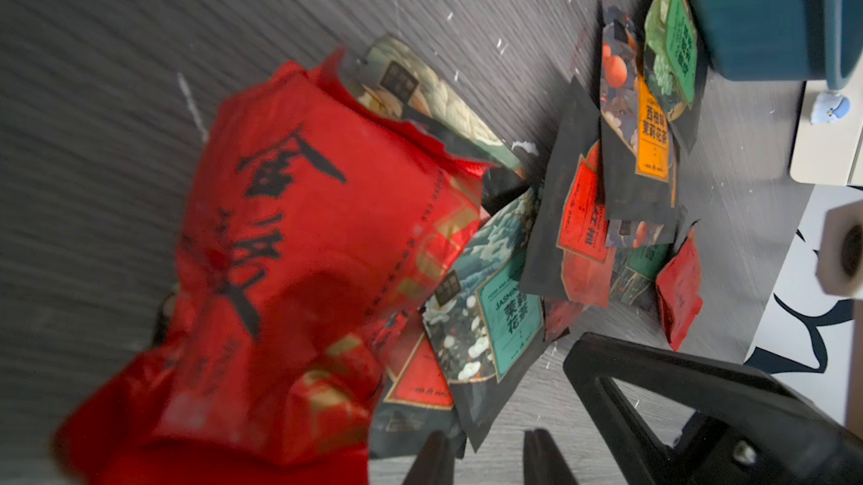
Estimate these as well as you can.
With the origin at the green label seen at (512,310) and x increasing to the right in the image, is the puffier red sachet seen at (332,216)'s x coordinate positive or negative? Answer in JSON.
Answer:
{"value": "negative"}
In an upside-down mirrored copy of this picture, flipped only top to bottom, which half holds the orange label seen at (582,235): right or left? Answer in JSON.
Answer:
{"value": "right"}
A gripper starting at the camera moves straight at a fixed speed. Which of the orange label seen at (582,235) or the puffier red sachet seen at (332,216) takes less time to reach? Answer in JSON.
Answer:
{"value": "the puffier red sachet"}
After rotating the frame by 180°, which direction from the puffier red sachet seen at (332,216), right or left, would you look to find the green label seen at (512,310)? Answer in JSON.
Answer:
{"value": "left"}
